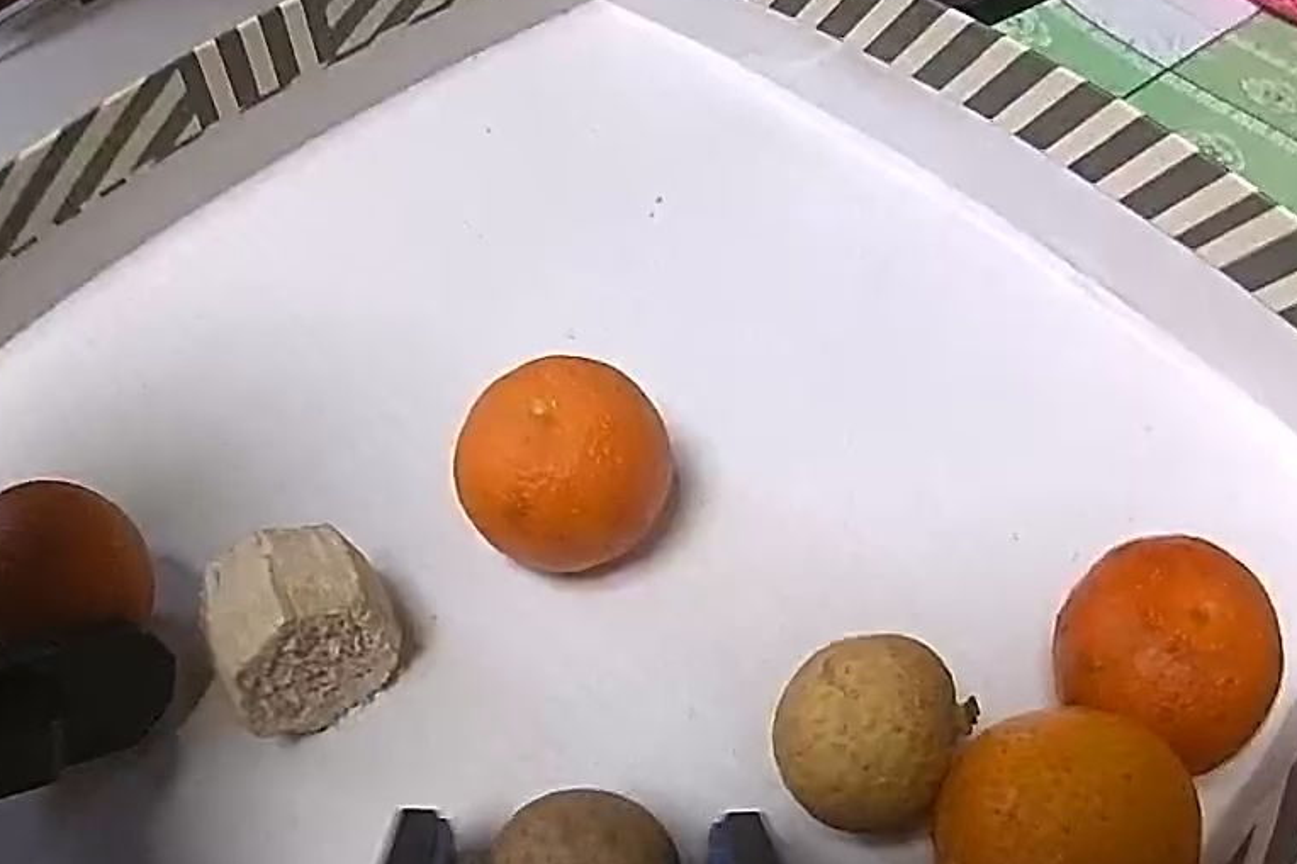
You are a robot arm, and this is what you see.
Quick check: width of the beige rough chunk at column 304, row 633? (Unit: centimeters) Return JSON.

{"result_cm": 2.5}

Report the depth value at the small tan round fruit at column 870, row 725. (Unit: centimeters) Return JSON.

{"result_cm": 11.5}

